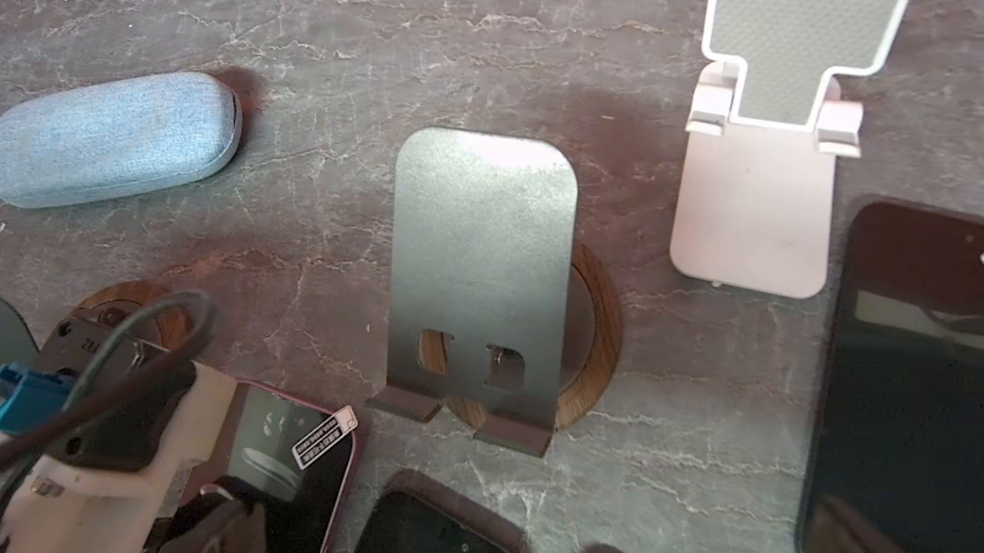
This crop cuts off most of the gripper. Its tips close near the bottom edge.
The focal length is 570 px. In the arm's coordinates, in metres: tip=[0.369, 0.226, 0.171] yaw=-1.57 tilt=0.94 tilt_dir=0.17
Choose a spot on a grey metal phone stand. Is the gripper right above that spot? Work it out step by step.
Grey metal phone stand: pixel (494, 342)
Where the gripper would land: (602, 521)
Gap right in the picture ≈ -0.028 m
Gap up in the picture ≈ 0.054 m
Picture right, in the arm's axes = (cos(yaw), sin(yaw)) = (cos(-1.57), sin(-1.57)) = (0.001, -1.000)
Picture up, in the arm's axes = (-sin(yaw), cos(yaw)) = (1.000, 0.001)
Move = gap right × picture right + gap up × picture up = -0.028 × (0.001, -1.000) + 0.054 × (1.000, 0.001) = (0.054, 0.028) m
Target = tip + move = (0.369, 0.226) + (0.054, 0.028) = (0.423, 0.254) m
Distance to move = √(0.054² + 0.028²) = 0.061 m
Lined up (within 0.02 m)? 0.061 ≥ 0.02, so no
